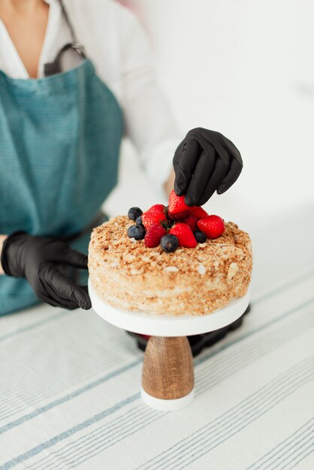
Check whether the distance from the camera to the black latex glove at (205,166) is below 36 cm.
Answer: no
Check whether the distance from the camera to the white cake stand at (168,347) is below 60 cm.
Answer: no
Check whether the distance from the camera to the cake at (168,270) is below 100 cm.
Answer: yes
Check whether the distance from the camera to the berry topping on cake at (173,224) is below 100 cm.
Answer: yes
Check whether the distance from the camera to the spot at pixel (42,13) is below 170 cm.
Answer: yes
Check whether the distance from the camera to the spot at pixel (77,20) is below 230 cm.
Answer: yes
